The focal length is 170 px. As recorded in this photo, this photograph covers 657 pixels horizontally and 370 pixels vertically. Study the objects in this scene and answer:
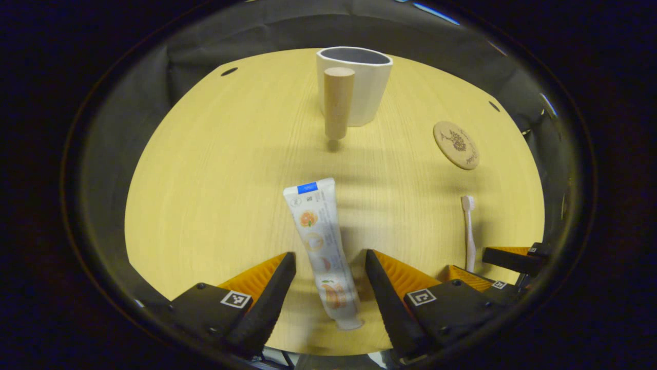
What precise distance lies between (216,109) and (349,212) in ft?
1.048

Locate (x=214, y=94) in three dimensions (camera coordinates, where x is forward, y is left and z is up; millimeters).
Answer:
(254, 271, 252)

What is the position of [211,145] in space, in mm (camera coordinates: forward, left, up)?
(194, 176, 74)

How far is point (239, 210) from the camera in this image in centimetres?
16.0

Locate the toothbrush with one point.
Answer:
[468, 231]

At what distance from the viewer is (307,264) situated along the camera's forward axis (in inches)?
5.59

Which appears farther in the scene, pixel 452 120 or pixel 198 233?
pixel 452 120

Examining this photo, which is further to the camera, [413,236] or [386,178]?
[386,178]

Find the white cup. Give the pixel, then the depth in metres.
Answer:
[359, 82], 0.128 metres

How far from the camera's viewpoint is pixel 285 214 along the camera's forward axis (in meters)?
0.159

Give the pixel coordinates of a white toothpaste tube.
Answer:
[322,246]

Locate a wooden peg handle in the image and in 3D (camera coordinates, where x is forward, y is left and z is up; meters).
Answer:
(337, 100), at (0.110, -0.007, 0.077)

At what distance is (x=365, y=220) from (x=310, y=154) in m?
0.102

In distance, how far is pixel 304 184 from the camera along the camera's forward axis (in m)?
0.171

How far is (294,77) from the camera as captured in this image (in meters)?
0.256

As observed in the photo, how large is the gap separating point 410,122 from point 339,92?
0.516 ft

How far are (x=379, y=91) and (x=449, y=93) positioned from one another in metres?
0.301

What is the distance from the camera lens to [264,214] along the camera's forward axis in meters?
0.159

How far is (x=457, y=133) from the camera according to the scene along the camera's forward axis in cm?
19.7

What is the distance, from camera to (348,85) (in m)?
0.096

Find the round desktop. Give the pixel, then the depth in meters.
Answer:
(215, 169), 0.179 meters

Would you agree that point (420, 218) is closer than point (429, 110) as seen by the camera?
Yes
